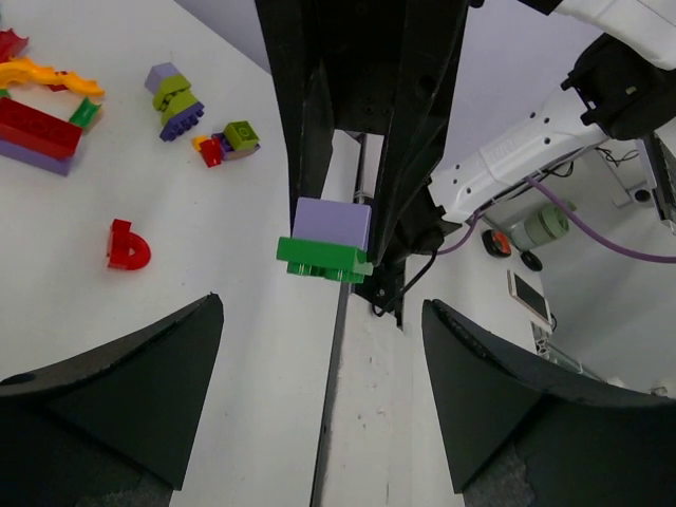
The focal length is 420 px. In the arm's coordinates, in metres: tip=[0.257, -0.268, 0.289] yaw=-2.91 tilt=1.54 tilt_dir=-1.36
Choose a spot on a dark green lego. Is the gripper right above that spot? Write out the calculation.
Dark green lego: pixel (339, 263)
Going straight down, the gripper lands at: (122, 443)
Offset right in the picture ≈ 0.004 m
Offset up in the picture ≈ 0.018 m
Picture right, in the arm's axes = (cos(yaw), sin(yaw)) = (cos(-2.91), sin(-2.91)) = (-0.973, -0.230)
Picture up, in the arm's axes = (-sin(yaw), cos(yaw)) = (0.230, -0.973)
Move = offset right · picture right + offset up · picture up = 0.004 · (-0.973, -0.230) + 0.018 · (0.230, -0.973) = (0.000, -0.018) m
New position = tip + move = (0.257, -0.268) + (0.000, -0.018) = (0.257, -0.286) m
Distance to move = √(0.000² + (-0.018)²) = 0.018 m
Lined up (within 0.02 m)? 0.018 < 0.02, so yes
